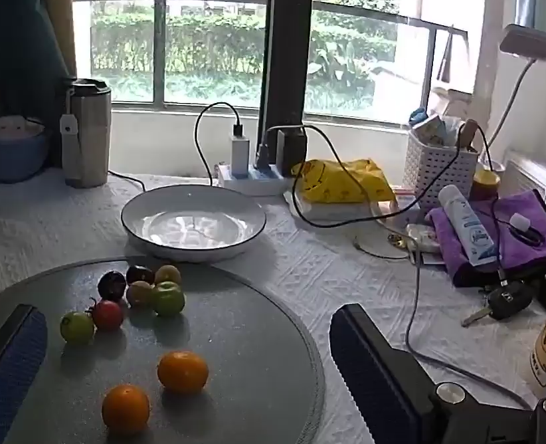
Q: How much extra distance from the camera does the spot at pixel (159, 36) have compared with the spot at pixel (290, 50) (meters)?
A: 1.216 meters
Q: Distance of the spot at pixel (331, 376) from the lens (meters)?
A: 0.325 meters
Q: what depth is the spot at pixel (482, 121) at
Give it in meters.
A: 2.127 meters
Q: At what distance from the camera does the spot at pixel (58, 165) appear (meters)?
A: 0.640 meters
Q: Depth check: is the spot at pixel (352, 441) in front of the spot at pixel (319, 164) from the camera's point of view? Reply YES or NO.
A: YES
